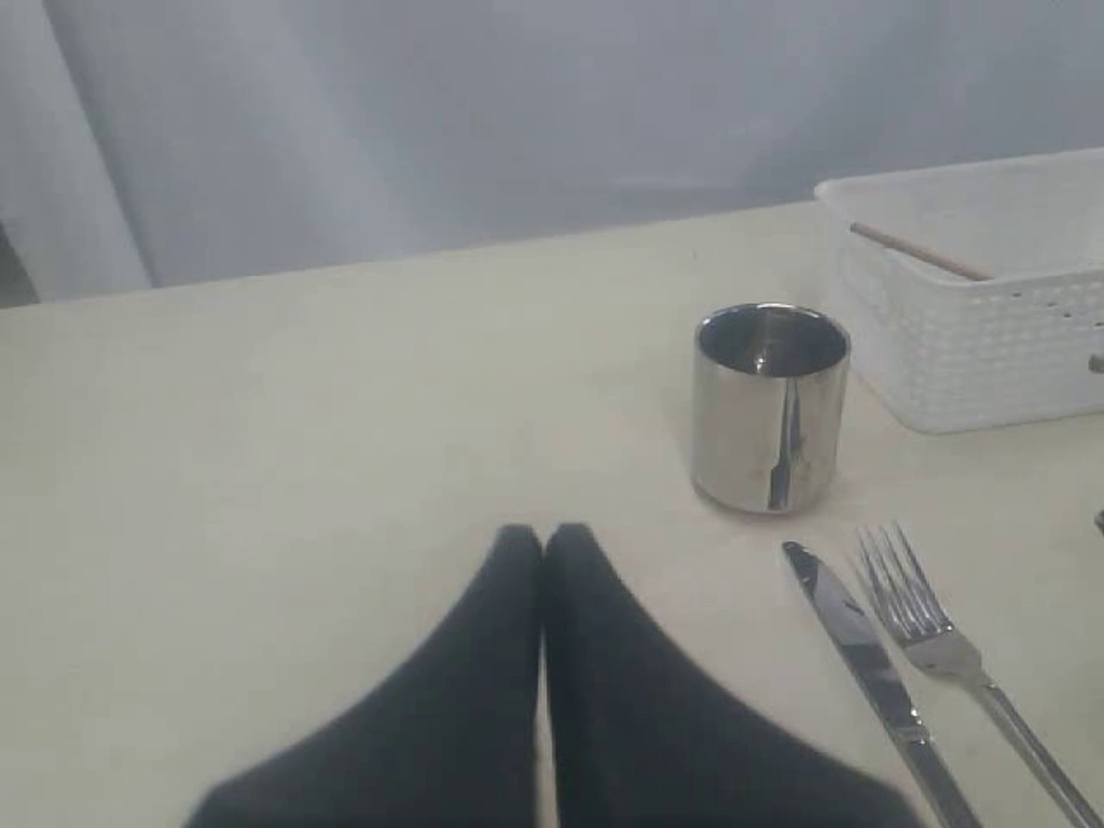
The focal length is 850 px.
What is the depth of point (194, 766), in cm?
31.8
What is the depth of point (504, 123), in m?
0.72
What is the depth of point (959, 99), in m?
0.76
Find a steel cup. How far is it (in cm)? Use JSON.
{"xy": [771, 406], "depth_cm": 36.1}
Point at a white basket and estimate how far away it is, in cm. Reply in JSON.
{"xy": [1001, 328], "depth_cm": 39.6}
